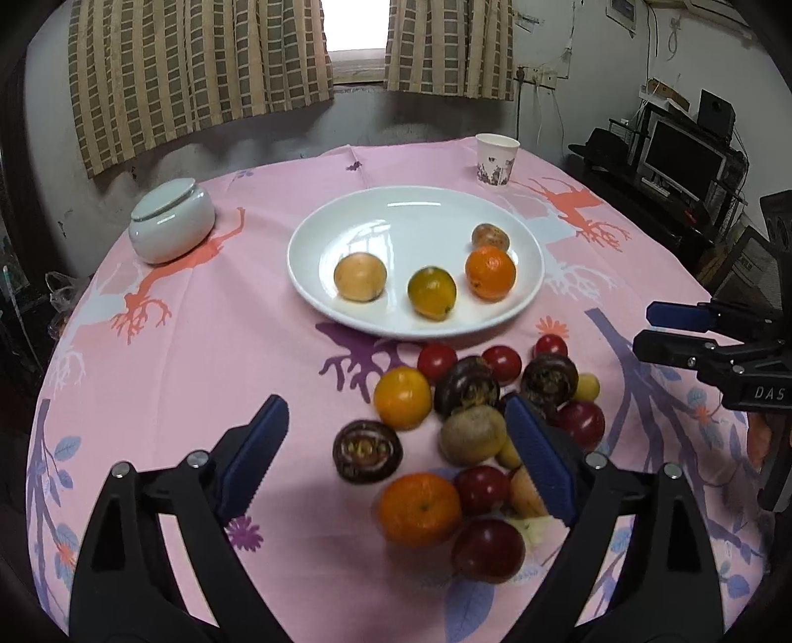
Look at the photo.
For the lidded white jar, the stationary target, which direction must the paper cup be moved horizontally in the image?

Left.

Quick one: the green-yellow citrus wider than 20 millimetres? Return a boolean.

True

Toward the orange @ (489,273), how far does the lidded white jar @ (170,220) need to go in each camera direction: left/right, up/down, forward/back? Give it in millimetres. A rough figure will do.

367 millimetres to the right / 86 millimetres down / 52 millimetres back.

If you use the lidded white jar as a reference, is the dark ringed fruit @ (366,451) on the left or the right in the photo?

Right.

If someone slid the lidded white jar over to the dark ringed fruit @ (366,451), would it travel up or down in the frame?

Down.

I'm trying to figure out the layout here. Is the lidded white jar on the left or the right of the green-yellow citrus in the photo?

Left.

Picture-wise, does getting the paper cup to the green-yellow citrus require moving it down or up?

Down.

